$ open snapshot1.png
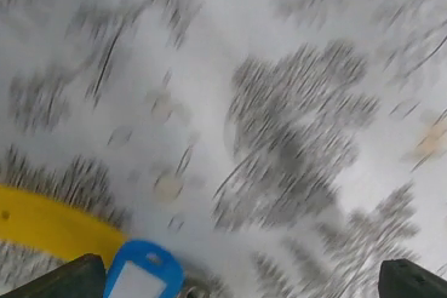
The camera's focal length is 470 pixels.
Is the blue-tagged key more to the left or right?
Left.
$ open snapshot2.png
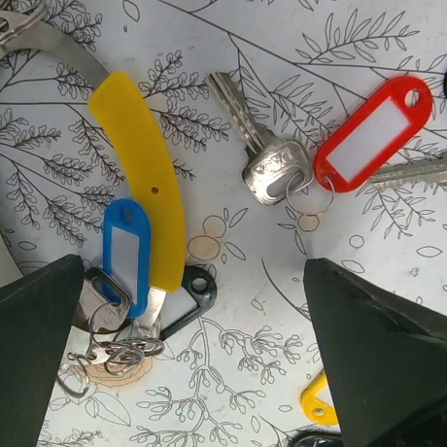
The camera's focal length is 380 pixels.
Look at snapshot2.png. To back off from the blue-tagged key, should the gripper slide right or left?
Right.
